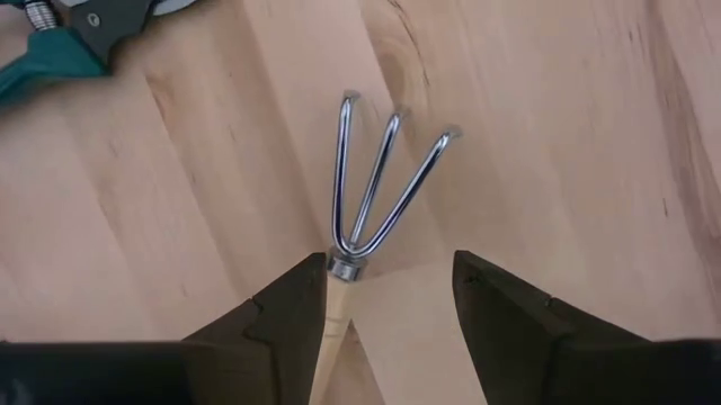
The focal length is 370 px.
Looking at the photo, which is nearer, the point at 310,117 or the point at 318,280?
the point at 318,280

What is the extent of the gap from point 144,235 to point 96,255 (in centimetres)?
2.8

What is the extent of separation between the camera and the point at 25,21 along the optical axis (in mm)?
155

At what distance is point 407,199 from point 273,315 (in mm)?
86

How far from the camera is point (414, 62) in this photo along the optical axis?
134 millimetres

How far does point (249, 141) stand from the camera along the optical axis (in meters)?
0.148

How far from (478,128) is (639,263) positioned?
0.077 meters

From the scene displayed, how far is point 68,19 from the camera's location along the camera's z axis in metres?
0.138

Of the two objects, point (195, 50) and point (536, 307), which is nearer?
point (536, 307)

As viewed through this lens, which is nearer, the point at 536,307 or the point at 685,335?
the point at 536,307

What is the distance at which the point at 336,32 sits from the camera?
137 millimetres

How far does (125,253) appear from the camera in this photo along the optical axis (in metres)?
0.165

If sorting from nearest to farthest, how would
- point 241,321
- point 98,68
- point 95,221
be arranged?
1. point 241,321
2. point 98,68
3. point 95,221

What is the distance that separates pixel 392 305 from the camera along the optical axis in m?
0.150

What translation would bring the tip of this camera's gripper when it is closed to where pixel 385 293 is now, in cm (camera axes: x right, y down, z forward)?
(0.1, 1.8, 4.0)

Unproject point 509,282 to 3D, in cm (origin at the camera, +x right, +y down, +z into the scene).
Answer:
(3.5, 1.8, 8.3)

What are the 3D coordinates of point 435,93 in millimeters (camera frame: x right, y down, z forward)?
(29, -41, 135)

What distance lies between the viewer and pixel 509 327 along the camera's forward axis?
0.074 meters

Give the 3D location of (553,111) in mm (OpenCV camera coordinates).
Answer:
(70, -33, 129)

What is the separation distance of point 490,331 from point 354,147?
0.279ft

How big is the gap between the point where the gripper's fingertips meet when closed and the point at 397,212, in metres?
0.035

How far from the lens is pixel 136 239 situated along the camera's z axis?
0.163 m

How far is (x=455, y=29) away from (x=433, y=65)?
0.047ft

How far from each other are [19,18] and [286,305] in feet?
0.608

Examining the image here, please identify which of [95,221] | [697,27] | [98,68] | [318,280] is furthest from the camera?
[95,221]

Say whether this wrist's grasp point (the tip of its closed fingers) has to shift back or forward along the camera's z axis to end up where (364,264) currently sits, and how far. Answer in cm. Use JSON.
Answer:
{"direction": "forward", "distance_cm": 2.3}

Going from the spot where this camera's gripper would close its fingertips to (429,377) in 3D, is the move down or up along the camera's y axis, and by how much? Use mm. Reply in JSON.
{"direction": "down", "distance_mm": 54}
